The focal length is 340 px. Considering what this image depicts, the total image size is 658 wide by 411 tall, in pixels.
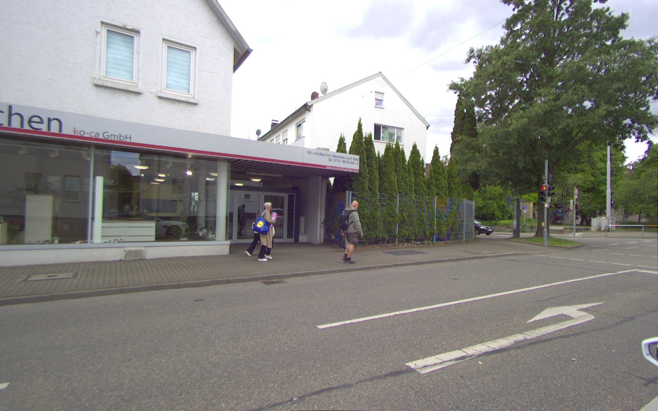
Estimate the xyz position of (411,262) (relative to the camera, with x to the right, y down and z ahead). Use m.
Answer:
(2.45, 1.60, 10.40)

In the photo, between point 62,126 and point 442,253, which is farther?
point 442,253

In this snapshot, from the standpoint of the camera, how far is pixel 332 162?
1192 cm

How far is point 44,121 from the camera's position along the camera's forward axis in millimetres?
7706

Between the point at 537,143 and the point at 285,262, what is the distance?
644 inches

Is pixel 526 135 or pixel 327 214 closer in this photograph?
pixel 327 214

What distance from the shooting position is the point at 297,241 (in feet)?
46.7

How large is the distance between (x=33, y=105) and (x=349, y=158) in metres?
8.72

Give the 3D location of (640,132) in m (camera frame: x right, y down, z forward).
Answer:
(17.27, -4.04, 18.84)

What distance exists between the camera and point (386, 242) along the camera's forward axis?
13.9m

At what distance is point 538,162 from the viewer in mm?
19574

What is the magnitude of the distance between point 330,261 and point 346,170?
14.4ft

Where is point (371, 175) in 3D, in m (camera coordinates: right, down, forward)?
(1.61, -1.24, 13.55)

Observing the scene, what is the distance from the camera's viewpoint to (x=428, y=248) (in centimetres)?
1299

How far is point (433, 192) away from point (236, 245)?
30.1 ft

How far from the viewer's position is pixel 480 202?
40809 millimetres

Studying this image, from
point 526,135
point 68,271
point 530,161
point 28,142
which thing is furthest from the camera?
point 530,161

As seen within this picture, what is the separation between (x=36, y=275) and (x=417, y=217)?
1279 centimetres

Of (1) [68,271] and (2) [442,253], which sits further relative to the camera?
(2) [442,253]

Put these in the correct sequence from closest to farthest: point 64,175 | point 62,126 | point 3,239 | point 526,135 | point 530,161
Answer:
point 62,126, point 3,239, point 64,175, point 526,135, point 530,161

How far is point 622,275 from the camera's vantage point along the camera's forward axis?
27.3 ft

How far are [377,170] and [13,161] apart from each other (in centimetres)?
1247

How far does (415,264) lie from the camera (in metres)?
10.0
